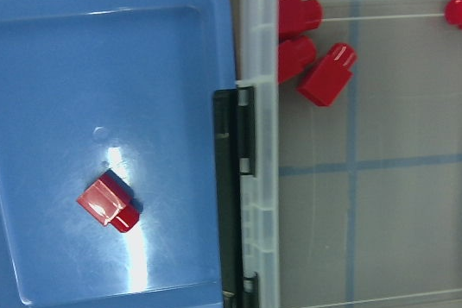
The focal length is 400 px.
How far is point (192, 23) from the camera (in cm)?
37.6
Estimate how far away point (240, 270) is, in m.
0.277
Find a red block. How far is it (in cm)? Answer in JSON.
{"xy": [324, 82], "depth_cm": 36.5}
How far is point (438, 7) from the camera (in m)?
0.395
